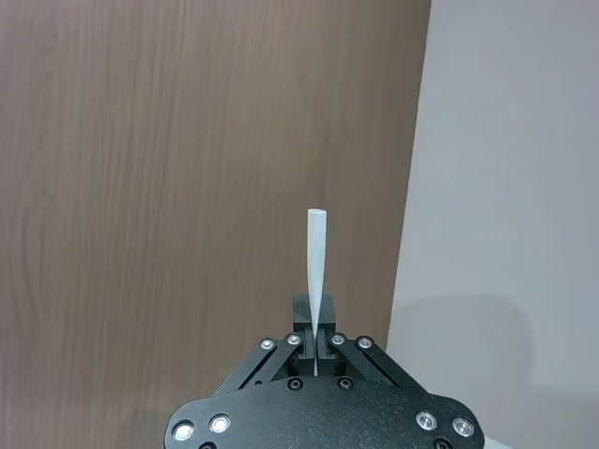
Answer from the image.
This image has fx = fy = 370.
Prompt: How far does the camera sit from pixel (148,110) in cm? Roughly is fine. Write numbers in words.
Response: thirty centimetres

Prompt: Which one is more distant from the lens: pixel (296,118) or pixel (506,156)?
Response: pixel (506,156)

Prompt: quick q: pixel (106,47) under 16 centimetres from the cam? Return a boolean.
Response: false

